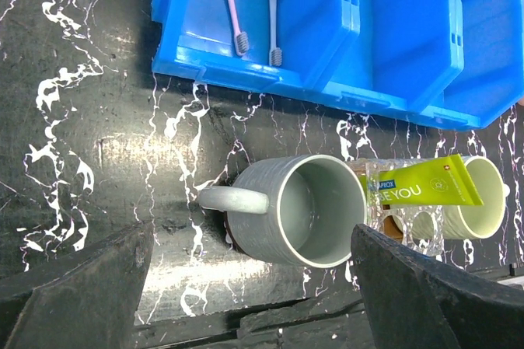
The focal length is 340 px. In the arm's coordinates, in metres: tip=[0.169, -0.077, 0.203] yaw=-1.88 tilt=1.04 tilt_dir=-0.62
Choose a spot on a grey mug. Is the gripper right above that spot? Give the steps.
Grey mug: pixel (292, 201)
Where the gripper would land: (158, 222)
Gap right in the image ~ 0.130 m
Gap up in the image ~ 0.021 m
Image right, in the arm's axes = (cos(yaw), sin(yaw)) = (cos(-1.88), sin(-1.88)) = (-0.304, -0.953)
Image up, in the arm's axes = (-sin(yaw), cos(yaw)) = (0.953, -0.304)
Move = gap right * image right + gap up * image up = 0.130 * (-0.304, -0.953) + 0.021 * (0.953, -0.304) = (-0.020, -0.130) m
Goal = tip + move = (0.169, -0.077) + (-0.020, -0.130) = (0.149, -0.207) m
Length of the move = sqrt((-0.020)**2 + (-0.130)**2) = 0.132 m
Lined up (within 0.02 m)? 0.132 >= 0.02, so no
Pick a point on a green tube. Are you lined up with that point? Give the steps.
Green tube: pixel (434, 182)
Where the gripper would land: (158, 222)
Gap right in the image ~ 0.181 m
Gap up in the image ~ 0.034 m
Image right, in the arm's axes = (cos(yaw), sin(yaw)) = (cos(-1.88), sin(-1.88)) = (-0.304, -0.953)
Image up, in the arm's axes = (-sin(yaw), cos(yaw)) = (0.953, -0.304)
Move = gap right * image right + gap up * image up = 0.181 * (-0.304, -0.953) + 0.034 * (0.953, -0.304) = (-0.023, -0.183) m
Goal = tip + move = (0.169, -0.077) + (-0.023, -0.183) = (0.146, -0.260) m
Length of the move = sqrt((-0.023)**2 + (-0.183)**2) = 0.184 m
Lined up (within 0.02 m)? 0.184 >= 0.02, so no
